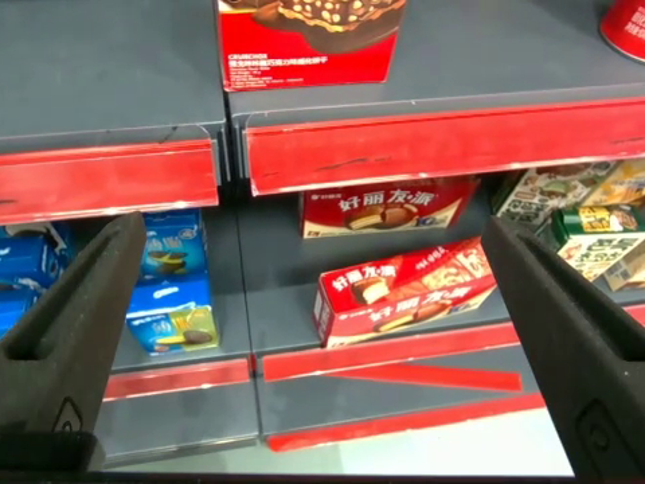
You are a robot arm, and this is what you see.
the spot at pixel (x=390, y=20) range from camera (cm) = 24
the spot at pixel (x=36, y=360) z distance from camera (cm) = 7
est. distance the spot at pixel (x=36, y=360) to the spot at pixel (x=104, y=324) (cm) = 2
